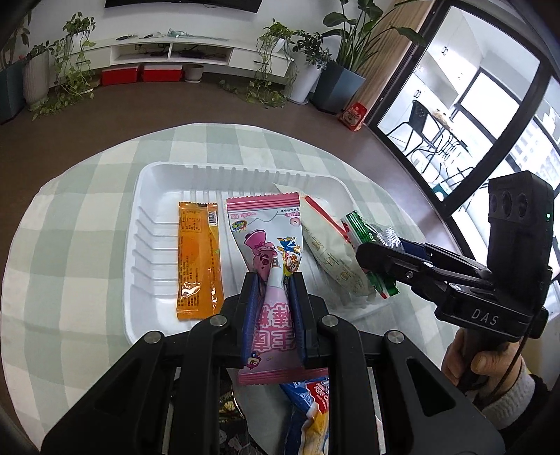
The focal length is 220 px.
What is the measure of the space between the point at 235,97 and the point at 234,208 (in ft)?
6.082

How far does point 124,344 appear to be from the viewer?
0.429ft

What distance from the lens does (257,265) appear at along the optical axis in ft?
0.397

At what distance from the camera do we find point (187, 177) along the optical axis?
240mm

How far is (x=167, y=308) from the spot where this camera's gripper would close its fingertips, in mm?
107

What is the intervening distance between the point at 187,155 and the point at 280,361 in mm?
289

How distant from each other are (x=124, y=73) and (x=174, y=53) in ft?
1.550

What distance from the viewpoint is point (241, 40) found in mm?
1447

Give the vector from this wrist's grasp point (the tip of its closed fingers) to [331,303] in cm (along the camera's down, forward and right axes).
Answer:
(5.3, 9.4, 6.5)

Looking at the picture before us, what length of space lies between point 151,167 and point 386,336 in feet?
0.835

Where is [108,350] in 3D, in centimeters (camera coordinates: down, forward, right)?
(10.6, 12.0, -14.0)

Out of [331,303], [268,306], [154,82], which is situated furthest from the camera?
[154,82]

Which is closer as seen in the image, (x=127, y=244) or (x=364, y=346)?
(x=364, y=346)

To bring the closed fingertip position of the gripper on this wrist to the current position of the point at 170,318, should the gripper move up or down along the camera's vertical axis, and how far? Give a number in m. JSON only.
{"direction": "down", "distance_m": 0.046}

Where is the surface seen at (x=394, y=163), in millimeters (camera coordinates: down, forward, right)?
(-688, 2082, 1345)

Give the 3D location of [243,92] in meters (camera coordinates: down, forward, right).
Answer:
(-1.191, 1.674, -0.272)

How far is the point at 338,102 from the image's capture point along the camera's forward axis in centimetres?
210.6

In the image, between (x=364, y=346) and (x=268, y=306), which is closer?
(x=364, y=346)

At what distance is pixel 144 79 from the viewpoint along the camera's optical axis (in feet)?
4.315

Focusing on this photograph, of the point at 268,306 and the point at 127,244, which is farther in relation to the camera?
the point at 127,244

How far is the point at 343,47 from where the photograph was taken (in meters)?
1.626

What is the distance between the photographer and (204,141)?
31.8 cm

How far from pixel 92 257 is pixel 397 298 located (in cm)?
38.5

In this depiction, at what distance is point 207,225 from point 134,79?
6.469ft

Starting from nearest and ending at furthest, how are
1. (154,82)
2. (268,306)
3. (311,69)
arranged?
(268,306) → (154,82) → (311,69)

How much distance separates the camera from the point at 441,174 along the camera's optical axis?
2032 mm

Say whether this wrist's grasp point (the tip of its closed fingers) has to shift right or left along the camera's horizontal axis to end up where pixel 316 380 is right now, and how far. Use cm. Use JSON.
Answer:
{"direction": "right", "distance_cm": 3.8}
